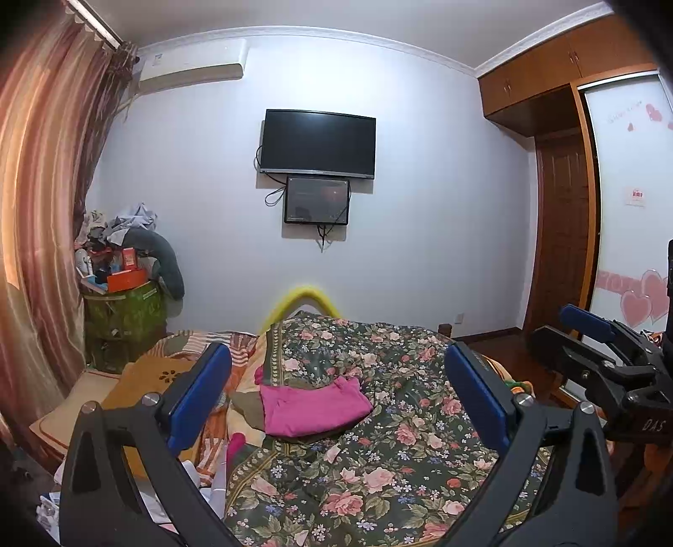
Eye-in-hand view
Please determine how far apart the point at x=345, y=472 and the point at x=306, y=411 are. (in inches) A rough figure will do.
Somewhere around 8 in.
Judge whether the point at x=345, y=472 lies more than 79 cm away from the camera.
nope
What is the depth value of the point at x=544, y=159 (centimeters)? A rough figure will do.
Roughly 170 cm from the viewpoint.
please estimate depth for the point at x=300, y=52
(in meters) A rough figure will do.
Looks like 1.37 m.
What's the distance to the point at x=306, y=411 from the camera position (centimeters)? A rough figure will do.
Roughly 54 cm from the viewpoint.
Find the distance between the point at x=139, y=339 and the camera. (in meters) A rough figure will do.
Maybe 1.11 m.
